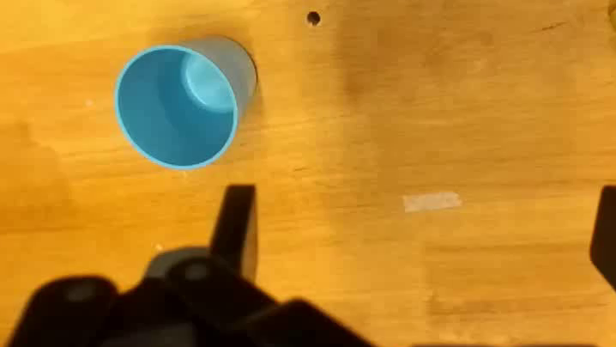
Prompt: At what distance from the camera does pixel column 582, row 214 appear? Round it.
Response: about 43 centimeters

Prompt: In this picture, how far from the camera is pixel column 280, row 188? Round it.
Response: about 47 centimeters

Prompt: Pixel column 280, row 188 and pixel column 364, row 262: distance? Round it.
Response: about 9 centimeters

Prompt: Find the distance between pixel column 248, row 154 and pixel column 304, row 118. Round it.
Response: about 5 centimeters

